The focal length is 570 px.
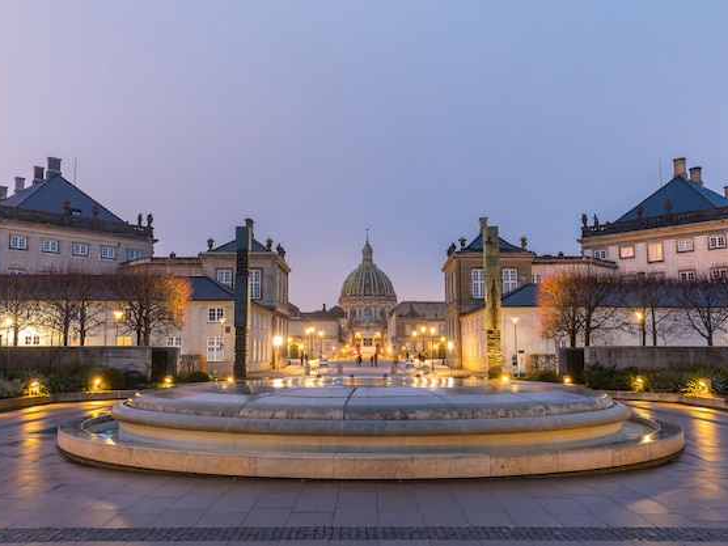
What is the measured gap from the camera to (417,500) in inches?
350

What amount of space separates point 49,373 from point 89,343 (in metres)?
25.9

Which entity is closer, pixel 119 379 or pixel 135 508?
pixel 135 508

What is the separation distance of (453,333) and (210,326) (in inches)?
1307

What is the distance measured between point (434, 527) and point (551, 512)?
1.88 meters

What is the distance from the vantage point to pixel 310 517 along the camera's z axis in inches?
318

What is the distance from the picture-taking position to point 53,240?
241ft

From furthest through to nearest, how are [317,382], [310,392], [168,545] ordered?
1. [317,382]
2. [310,392]
3. [168,545]

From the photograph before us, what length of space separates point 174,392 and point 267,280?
5553 cm

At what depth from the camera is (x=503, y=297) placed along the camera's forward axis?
2234 inches

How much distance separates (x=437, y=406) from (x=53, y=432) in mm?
11476

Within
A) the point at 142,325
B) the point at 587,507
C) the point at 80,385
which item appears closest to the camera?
the point at 587,507

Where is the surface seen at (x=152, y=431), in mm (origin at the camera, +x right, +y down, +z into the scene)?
(-4573, 3432, 12465)

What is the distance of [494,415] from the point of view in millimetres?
11377

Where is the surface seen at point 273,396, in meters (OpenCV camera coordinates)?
(-2.15, 2.92, 13.59)

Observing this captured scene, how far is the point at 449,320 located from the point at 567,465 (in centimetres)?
6741

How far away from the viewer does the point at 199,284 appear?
56.5 metres

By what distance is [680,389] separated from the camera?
2609 cm

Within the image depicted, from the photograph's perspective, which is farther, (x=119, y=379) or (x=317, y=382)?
(x=119, y=379)

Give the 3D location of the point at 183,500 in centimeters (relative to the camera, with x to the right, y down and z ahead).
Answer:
(-281, 356, 899)

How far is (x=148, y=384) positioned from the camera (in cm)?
3101

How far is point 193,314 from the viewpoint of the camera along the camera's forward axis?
5400 cm

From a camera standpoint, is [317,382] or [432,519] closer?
[432,519]
